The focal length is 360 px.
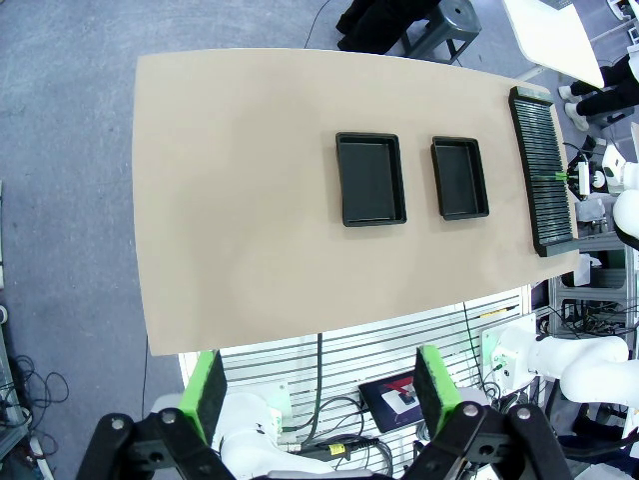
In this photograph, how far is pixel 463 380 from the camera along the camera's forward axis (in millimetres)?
951

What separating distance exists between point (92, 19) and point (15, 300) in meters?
1.408

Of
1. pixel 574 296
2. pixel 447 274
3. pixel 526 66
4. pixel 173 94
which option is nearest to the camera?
pixel 173 94

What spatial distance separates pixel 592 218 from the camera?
7.072 ft

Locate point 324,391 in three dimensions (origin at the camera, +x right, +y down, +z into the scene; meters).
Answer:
(0.013, 0.360, 0.835)

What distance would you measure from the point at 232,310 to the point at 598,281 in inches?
87.74

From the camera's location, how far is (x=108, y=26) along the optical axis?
1.315 metres

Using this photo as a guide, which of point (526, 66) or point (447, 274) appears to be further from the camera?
point (526, 66)

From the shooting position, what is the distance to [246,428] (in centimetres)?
61.5

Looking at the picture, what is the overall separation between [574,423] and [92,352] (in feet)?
11.199

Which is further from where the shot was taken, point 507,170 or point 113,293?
point 113,293

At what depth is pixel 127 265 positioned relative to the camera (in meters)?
1.369

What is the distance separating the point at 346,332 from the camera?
0.849 meters

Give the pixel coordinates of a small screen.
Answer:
(401, 395)

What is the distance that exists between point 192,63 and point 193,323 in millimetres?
514

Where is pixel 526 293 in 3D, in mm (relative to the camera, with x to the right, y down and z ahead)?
(679, 159, 1038)

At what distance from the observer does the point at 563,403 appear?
6.980 ft

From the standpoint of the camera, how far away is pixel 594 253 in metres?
1.904
